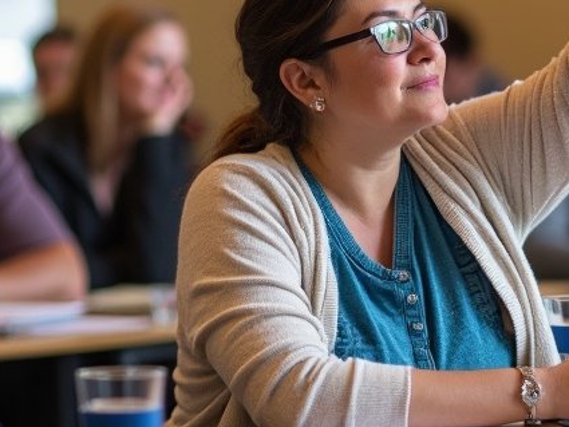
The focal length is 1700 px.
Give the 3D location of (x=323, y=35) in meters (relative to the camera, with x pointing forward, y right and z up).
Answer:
(2.36, 0.05, 0.25)

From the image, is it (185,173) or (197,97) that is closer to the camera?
(185,173)

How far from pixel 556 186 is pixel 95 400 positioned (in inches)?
37.6

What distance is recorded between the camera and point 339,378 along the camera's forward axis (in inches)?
79.0

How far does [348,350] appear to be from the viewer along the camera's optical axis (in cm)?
218

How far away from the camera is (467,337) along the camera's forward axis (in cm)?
226

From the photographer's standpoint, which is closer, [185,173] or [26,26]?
[185,173]

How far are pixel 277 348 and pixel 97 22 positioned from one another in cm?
329

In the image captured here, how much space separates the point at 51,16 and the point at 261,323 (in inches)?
227

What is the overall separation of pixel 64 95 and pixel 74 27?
6.98ft

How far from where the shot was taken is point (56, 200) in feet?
15.7

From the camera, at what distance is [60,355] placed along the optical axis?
12.0 feet

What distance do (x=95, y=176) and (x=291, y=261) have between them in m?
2.84

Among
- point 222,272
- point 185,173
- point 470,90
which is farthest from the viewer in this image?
point 470,90

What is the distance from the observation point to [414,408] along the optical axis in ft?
6.62

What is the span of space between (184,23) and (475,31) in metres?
1.35

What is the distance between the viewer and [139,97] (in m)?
5.04

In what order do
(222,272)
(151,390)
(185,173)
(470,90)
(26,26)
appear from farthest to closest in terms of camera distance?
1. (26,26)
2. (470,90)
3. (185,173)
4. (222,272)
5. (151,390)

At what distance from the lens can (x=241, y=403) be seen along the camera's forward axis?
6.93ft

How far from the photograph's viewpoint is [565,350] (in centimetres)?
220

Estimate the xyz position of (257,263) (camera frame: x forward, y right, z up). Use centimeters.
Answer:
(210, -3, -6)

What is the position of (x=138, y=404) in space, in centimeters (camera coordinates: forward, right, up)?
(160, -13, -18)

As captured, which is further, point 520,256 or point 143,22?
point 143,22
